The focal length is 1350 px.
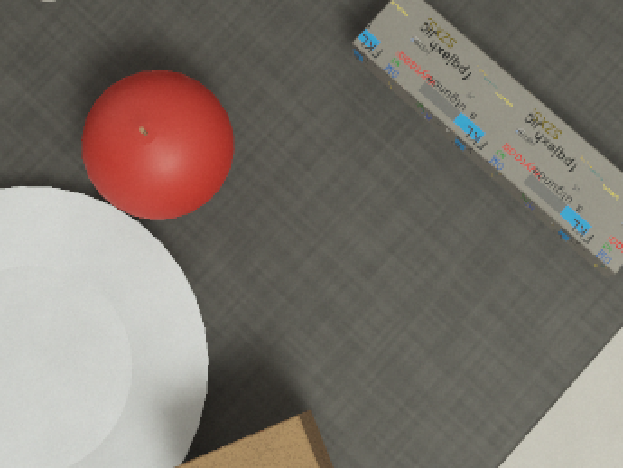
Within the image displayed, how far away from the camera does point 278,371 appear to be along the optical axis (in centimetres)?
77.2

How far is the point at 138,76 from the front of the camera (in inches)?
28.84

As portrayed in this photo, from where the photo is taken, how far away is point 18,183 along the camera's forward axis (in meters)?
0.793

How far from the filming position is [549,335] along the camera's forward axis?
0.763m

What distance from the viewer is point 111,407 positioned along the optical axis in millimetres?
772

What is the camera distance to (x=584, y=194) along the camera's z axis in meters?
0.732

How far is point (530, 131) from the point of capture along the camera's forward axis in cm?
73.7

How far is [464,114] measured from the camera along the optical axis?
74.1 centimetres
